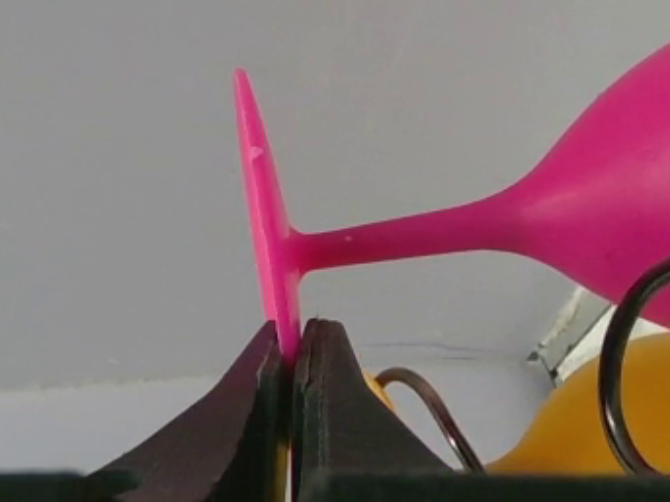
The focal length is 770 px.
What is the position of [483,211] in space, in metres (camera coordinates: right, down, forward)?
(0.029, -0.008, 0.147)

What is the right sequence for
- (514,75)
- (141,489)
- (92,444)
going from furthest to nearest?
(92,444), (514,75), (141,489)

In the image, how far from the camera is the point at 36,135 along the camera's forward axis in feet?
1.331

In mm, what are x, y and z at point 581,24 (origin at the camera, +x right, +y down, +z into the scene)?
(143, -132, 443)

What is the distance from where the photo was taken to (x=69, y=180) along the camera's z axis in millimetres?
434

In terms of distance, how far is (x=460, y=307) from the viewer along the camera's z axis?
639 millimetres

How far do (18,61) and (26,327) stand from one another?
0.681 feet

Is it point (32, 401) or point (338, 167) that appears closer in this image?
point (338, 167)

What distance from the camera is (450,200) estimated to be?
533mm

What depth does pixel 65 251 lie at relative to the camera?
18.61 inches

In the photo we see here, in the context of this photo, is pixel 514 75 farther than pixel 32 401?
No

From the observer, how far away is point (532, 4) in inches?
16.66

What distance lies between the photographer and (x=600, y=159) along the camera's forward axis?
0.486 feet

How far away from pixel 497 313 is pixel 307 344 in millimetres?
552

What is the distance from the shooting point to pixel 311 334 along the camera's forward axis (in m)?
0.133

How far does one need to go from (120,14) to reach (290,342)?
28.9 cm

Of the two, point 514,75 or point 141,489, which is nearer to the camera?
point 141,489

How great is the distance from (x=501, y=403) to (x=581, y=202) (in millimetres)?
560

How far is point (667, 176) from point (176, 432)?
0.333ft

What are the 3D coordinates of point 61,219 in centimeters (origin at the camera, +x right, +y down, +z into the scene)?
(-16.2, -1.9, 45.3)

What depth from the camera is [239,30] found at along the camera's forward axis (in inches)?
15.39

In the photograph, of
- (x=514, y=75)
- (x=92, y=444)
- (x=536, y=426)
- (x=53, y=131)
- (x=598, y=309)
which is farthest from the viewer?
(x=598, y=309)
